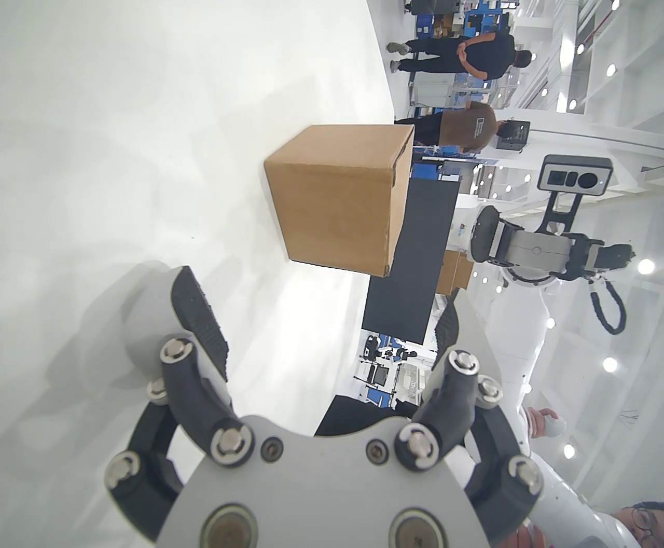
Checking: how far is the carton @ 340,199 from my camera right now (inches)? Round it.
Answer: 6 inches.
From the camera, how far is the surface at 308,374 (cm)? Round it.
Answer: Approximately 32 centimeters.
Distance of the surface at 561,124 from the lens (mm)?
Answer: Around 5948 millimeters.
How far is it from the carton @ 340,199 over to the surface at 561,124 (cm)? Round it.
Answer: Best guess: 940 centimeters.
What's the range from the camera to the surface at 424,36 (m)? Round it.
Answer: 4.82 meters or so.
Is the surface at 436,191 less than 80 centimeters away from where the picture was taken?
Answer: nope
